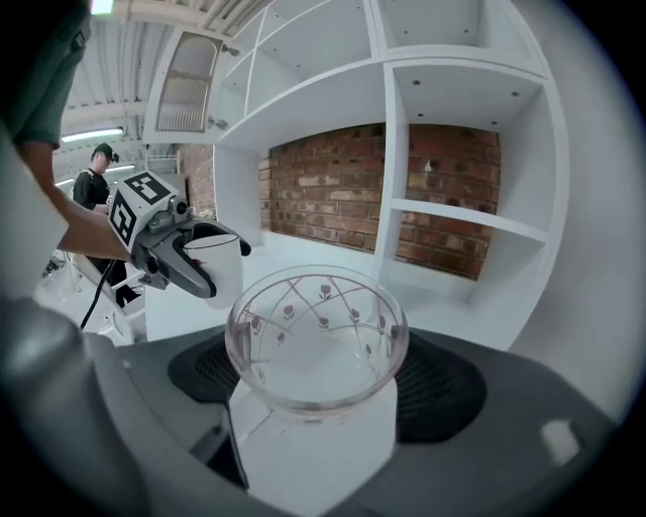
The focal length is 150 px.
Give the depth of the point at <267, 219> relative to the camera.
0.934 m
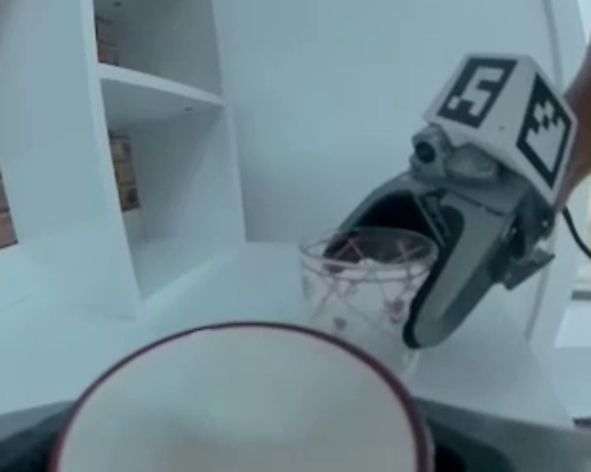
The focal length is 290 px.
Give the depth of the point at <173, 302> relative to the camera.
0.306 m
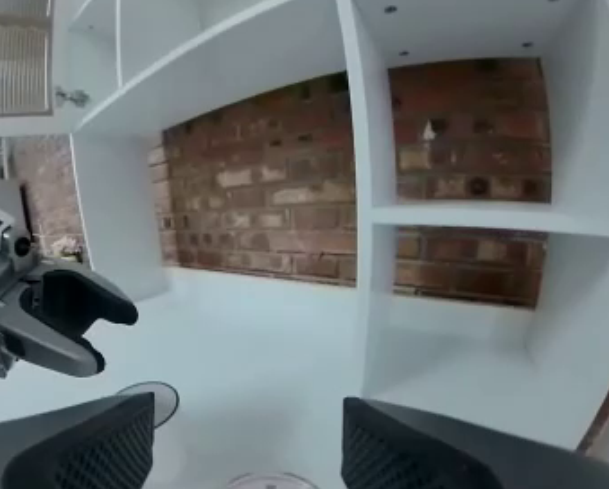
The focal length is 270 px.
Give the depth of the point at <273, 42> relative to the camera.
0.370 m
